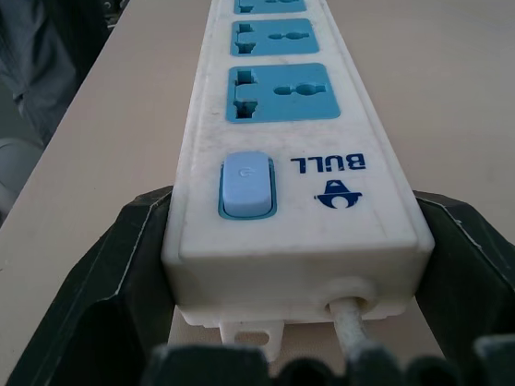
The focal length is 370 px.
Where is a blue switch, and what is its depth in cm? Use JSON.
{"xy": [246, 191], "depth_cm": 7.9}
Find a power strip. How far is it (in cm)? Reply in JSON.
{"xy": [295, 215], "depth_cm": 7.7}
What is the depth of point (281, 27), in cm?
14.9
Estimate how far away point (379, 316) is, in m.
0.086
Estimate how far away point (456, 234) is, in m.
0.068
